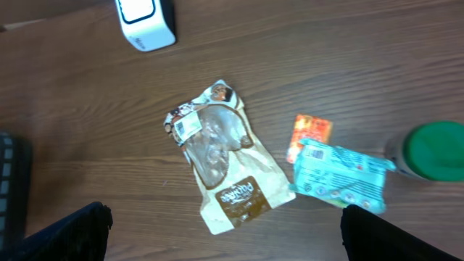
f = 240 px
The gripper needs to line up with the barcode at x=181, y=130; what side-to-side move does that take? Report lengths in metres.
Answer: left by 0.086 metres
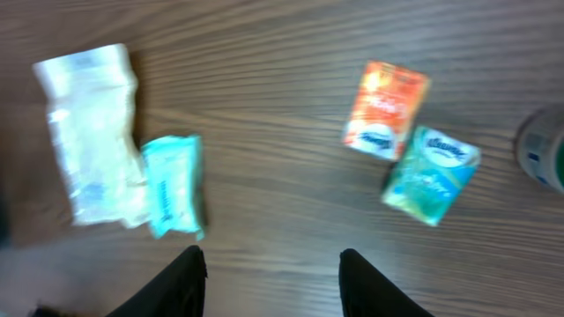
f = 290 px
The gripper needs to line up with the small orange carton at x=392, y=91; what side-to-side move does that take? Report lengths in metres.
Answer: right by 0.092 metres
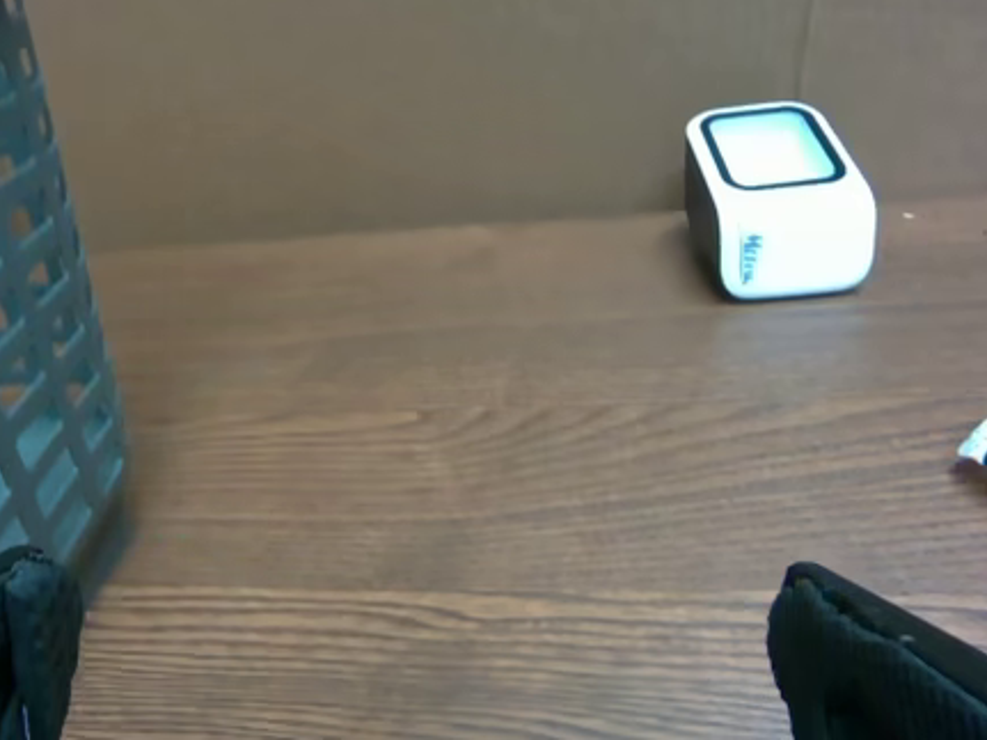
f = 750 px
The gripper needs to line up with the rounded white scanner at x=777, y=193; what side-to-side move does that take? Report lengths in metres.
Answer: right by 0.214 metres
